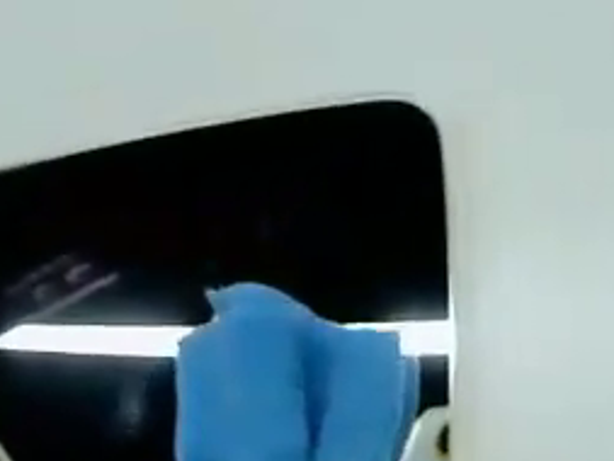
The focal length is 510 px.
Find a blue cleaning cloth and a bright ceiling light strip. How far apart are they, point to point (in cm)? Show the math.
Blue cleaning cloth: pixel (294, 401), depth ≈ 11.0 cm
Bright ceiling light strip: pixel (423, 338), depth ≈ 12.8 cm
Offset across the image ≈ 3.7 cm
Depth offset = 12.8 − 11.0 = 1.8 cm
Distance = √(offset across the image² + depth offset²) = √(3.7² + 1.8²) = 4.1 cm
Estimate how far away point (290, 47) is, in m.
0.190
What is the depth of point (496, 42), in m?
0.156
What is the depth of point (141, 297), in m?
0.169
